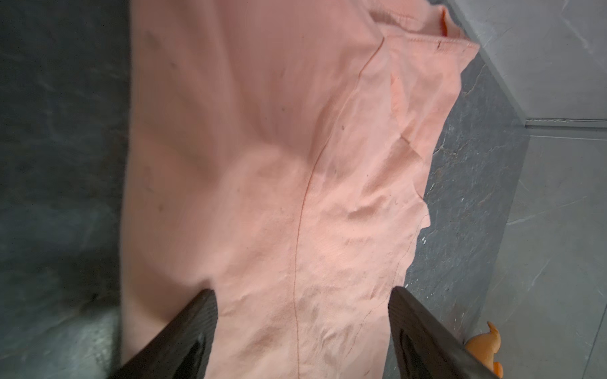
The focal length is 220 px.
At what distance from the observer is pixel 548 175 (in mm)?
541

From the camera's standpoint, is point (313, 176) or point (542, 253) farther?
point (542, 253)

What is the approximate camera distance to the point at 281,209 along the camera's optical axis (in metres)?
0.12

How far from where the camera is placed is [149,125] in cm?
8.2

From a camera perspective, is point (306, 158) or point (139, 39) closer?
point (139, 39)

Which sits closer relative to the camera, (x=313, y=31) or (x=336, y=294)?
(x=313, y=31)

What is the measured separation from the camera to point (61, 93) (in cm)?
6.7

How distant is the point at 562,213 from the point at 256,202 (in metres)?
0.75

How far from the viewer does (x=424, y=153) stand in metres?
0.20

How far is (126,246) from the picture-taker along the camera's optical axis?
0.09m

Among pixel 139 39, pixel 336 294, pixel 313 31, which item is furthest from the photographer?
pixel 336 294

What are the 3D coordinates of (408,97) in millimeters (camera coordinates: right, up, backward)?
(79, 65, -165)

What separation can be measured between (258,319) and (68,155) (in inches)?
4.26

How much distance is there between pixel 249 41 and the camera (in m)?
0.09

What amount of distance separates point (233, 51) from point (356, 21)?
0.06 meters

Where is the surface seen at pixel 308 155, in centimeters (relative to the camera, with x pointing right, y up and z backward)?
(0.2, 1.7, -11.8)

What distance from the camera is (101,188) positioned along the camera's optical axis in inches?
3.10

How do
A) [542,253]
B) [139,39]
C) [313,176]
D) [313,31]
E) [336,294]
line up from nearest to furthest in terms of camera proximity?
[139,39], [313,31], [313,176], [336,294], [542,253]

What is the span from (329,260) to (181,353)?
0.10 metres

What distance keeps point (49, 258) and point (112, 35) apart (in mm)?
71

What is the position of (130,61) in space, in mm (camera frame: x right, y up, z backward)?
(-59, 41, -75)

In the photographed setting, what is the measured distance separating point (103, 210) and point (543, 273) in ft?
2.69

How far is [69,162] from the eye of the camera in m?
0.07
